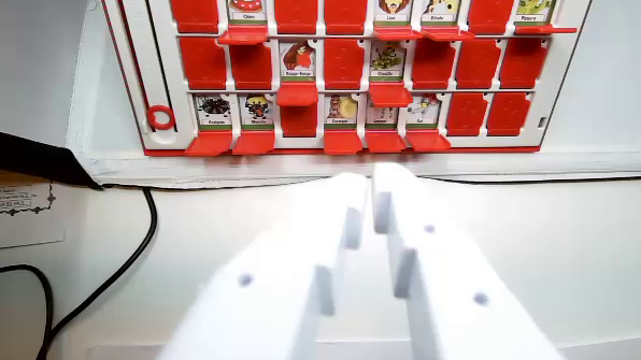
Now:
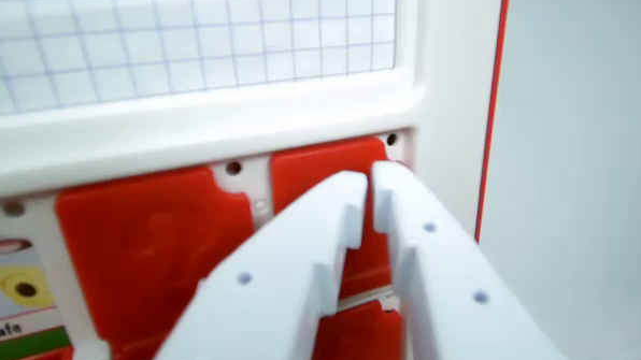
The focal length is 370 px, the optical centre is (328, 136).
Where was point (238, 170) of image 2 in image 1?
out of view
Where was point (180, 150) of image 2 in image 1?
out of view
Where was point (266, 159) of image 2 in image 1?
out of view
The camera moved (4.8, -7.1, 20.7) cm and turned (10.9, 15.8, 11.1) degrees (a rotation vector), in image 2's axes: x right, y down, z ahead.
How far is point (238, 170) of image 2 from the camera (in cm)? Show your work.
Match in image 1: out of view, so can't triangulate
Estimated depth ≈ 6.7 cm
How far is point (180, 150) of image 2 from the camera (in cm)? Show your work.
Match in image 1: out of view, so can't triangulate
Estimated depth ≈ 6.0 cm
